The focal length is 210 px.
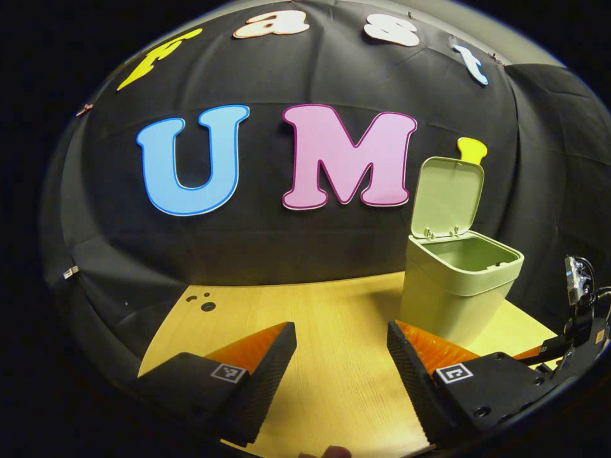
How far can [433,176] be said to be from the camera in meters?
0.345

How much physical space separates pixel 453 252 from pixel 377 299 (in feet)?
0.972

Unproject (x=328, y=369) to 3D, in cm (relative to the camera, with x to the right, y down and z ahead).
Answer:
(3.3, 34.5, 34.4)

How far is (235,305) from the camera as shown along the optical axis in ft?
1.943

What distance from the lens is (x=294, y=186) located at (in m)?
0.506

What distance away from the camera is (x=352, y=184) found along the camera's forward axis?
1.688ft

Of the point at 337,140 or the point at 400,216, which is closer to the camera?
the point at 337,140

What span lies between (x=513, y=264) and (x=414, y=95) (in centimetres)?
55.7

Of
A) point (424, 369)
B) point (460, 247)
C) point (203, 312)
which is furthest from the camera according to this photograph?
point (203, 312)

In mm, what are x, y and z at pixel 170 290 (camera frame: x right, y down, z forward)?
(-539, 257, 635)

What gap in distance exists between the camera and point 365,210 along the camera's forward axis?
557 millimetres

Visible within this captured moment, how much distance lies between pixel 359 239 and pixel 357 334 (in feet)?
1.039

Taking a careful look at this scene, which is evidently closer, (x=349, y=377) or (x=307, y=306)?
(x=349, y=377)

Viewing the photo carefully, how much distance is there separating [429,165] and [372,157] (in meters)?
0.180

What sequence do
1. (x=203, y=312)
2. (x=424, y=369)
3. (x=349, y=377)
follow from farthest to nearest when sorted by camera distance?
(x=203, y=312), (x=349, y=377), (x=424, y=369)

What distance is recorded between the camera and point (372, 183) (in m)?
0.517

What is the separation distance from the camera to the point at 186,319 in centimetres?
50.9

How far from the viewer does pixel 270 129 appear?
43.7 centimetres

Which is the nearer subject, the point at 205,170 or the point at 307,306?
the point at 205,170

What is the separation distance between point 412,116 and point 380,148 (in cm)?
15.9

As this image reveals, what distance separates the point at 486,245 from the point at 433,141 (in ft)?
1.229

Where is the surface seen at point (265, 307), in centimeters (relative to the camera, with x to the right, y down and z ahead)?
(-13.4, 27.4, 58.7)

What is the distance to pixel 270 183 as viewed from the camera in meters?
0.498
